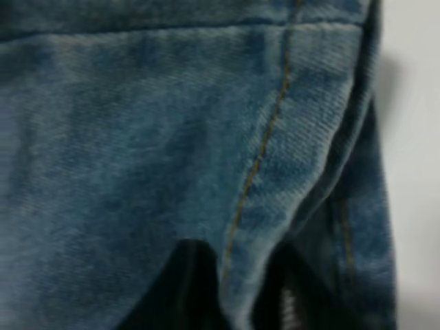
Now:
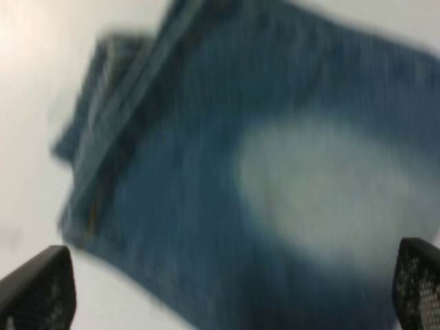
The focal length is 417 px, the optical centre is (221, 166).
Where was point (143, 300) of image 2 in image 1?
out of view
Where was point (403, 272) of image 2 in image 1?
on the gripper
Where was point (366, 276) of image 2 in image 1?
out of view
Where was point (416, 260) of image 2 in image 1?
on the gripper
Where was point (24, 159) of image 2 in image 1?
out of view
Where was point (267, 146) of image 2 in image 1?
out of view
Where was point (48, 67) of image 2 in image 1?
out of view
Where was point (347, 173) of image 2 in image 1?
out of view
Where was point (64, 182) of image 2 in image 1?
out of view
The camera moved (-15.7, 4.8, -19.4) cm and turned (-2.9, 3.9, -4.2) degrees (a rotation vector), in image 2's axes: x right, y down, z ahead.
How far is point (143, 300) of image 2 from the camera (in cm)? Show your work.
In image 1: out of view, so can't triangulate
Depth by eye ≈ 30.3 cm
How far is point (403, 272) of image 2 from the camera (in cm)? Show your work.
In image 1: it moves with the camera, so can't triangulate
Depth by eye ≈ 11.0 cm
